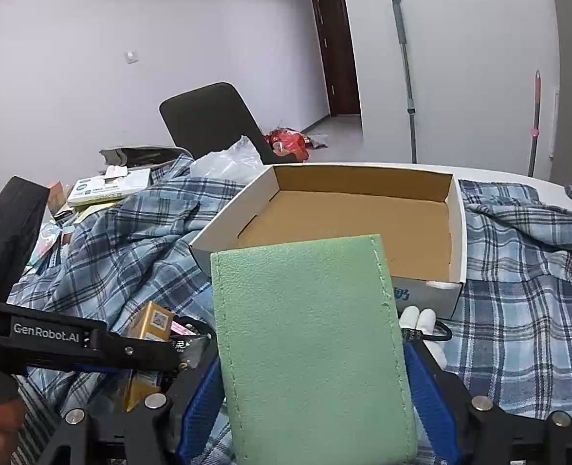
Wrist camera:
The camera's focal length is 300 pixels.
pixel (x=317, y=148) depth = 3010 millimetres
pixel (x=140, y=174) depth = 550 millimetres
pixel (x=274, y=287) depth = 110 millimetres
